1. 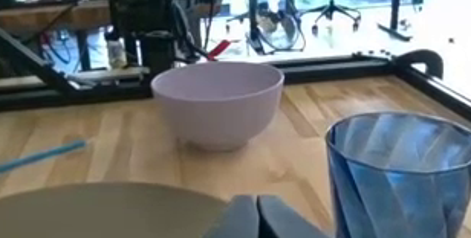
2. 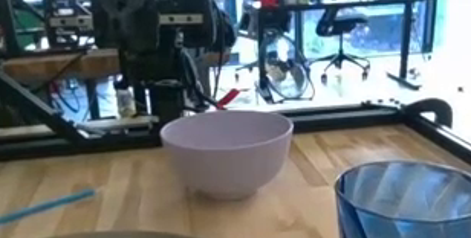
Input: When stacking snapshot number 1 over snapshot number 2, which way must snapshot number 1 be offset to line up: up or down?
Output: Down
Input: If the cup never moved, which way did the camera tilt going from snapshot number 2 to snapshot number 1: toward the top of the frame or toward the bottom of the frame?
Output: Toward the bottom of the frame
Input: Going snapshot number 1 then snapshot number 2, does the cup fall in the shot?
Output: Yes
